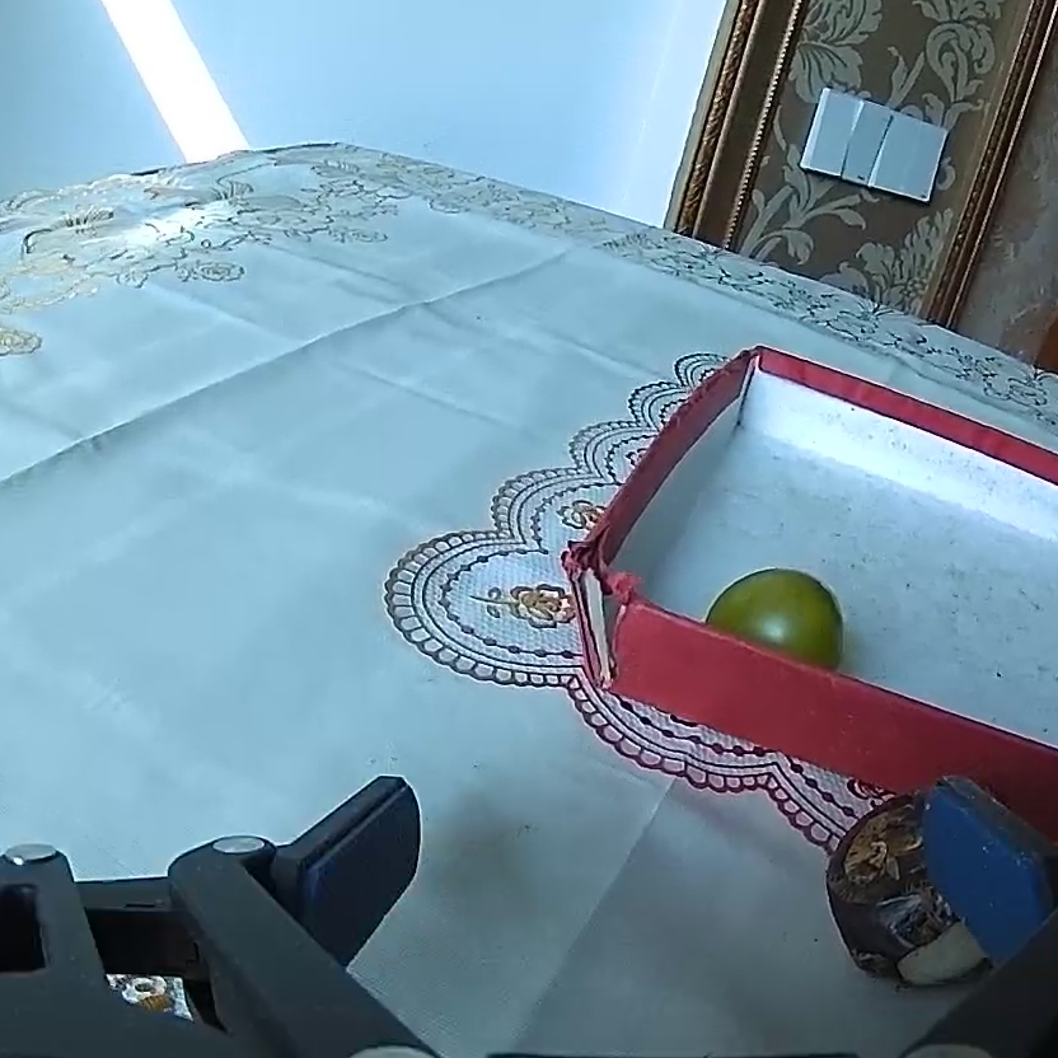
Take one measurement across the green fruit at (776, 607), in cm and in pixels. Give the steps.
Physical size ≈ 3.0 cm
Opposite edges: (725, 590), (842, 630)
Apparent size = √((842 - 725)² + (630 - 590)²) = 124 px
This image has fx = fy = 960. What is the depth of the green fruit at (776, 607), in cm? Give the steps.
Distance = focal length · physical size / apparent size = 960 · 3.0 / 124 = 23.2 cm
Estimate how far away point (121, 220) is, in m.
0.43
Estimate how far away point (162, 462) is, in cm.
25.8
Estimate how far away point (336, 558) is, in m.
0.24
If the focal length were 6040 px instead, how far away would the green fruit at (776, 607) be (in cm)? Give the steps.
Distance = focal length · physical size / apparent size = 6040 · 3.0 / 124 = 146.1 cm
